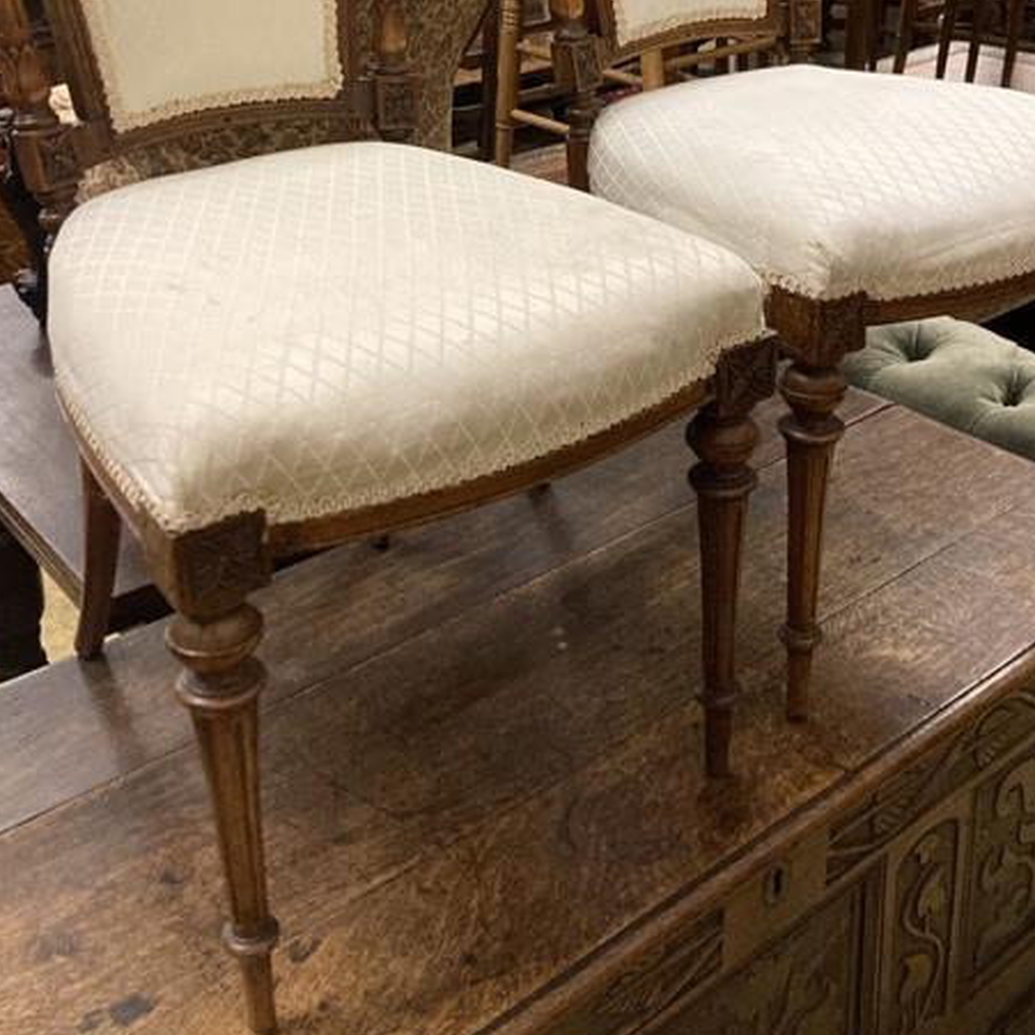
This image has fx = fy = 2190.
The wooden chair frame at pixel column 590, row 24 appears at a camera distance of 5.9ft.
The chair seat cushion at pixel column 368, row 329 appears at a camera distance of 4.5ft.
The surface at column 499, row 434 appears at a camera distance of 4.6ft.
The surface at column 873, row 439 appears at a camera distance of 6.7ft.
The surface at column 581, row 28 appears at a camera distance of 5.9ft.
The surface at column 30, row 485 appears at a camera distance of 6.3ft.
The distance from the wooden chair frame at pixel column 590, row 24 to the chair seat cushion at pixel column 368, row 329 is 1.7ft.
